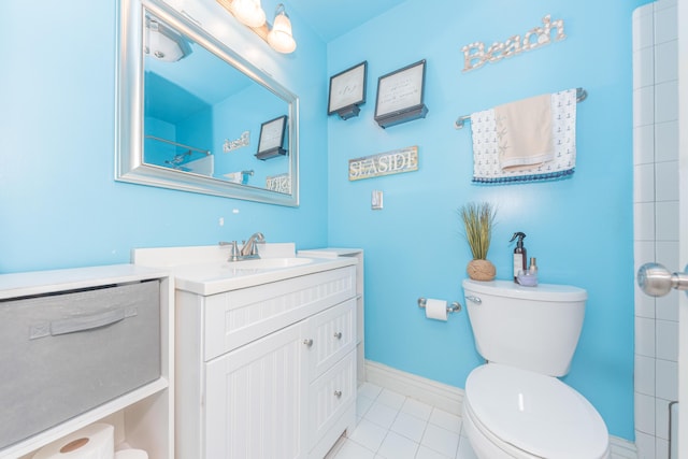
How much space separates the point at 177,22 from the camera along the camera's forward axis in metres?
0.99

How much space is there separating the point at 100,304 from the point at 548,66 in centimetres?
184

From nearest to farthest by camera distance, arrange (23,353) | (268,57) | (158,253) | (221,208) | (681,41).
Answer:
1. (681,41)
2. (23,353)
3. (158,253)
4. (221,208)
5. (268,57)

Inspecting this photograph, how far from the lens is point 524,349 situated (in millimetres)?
1002

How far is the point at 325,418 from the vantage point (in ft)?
3.34

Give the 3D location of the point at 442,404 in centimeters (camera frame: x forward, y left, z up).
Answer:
(138, -54, -97)

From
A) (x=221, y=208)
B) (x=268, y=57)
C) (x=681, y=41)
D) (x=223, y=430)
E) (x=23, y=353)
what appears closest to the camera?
(x=681, y=41)

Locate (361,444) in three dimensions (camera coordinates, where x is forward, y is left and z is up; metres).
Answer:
(1.16, -0.08, -1.00)

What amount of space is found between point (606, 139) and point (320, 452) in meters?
1.74

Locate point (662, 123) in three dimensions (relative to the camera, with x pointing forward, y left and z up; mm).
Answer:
(947, -1211, 404)

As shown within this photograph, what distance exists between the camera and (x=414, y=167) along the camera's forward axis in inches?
57.7

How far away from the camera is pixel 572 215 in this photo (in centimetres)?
110

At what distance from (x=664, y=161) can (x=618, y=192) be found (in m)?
0.16

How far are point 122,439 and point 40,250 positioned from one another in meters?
0.61

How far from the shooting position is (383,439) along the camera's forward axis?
3.90ft

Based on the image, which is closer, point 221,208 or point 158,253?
point 158,253

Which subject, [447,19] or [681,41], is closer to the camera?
[681,41]

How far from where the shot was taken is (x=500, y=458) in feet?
2.19

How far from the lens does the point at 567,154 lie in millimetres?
1062

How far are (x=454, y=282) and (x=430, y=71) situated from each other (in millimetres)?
1206

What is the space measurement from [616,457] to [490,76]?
1.76m

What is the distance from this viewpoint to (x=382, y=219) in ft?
5.22

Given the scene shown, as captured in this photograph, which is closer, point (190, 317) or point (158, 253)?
point (190, 317)
